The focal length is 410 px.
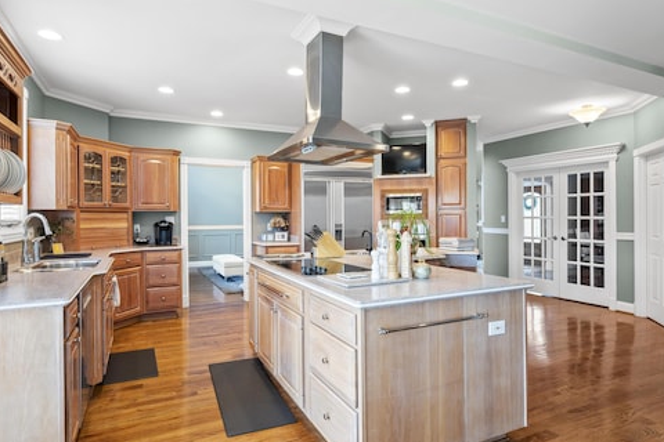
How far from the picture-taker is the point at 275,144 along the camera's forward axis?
6.30m

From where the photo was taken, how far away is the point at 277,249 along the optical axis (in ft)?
19.0

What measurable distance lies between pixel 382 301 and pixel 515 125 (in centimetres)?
543

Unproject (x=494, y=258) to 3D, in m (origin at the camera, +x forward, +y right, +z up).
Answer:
(7.24, 2.86, -0.67)

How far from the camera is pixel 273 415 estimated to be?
261 cm

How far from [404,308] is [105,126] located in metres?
4.85

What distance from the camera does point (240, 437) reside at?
236 centimetres

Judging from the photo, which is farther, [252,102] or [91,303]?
[252,102]

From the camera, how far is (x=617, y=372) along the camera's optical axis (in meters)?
3.35

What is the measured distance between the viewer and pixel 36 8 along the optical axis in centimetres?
269

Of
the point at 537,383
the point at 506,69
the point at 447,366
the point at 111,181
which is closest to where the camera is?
the point at 447,366

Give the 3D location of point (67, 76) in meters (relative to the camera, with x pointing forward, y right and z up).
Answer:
(4.00, -2.67, 1.46)

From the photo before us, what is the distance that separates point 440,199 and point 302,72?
2.85 meters

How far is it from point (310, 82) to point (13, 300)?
2.27 meters

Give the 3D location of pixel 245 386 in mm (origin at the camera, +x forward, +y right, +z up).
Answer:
(3036, -649, -1234)

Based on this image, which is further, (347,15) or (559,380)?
(559,380)

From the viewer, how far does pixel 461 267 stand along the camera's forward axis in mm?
4595

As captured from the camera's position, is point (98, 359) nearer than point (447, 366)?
No

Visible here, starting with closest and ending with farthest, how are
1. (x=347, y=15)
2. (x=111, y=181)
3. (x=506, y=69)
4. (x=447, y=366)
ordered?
(x=447, y=366) → (x=347, y=15) → (x=506, y=69) → (x=111, y=181)

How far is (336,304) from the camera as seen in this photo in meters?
2.04

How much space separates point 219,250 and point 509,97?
6943 mm

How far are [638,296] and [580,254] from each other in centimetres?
94

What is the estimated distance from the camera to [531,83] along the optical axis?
4.29m
